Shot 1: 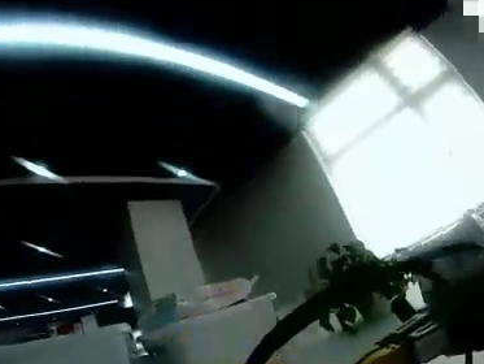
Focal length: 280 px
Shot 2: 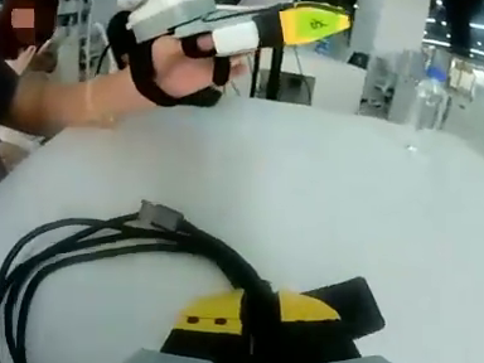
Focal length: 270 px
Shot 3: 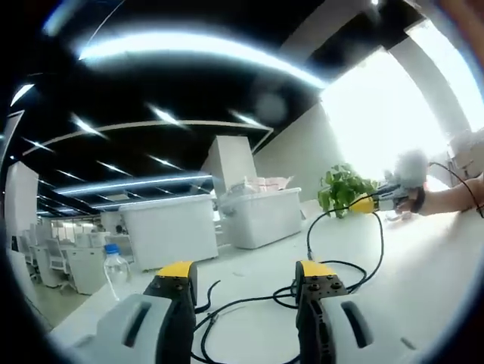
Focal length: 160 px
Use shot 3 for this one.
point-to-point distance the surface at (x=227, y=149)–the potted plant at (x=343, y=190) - 8.5ft
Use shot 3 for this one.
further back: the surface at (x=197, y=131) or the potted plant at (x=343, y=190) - the surface at (x=197, y=131)
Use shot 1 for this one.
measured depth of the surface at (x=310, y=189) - 9.5ft
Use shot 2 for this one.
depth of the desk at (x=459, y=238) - 0.6ft
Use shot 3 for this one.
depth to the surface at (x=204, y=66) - 5.7ft
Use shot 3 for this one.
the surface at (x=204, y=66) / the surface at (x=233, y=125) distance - 4.6ft
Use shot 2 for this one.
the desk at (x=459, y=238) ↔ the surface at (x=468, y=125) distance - 9.0ft
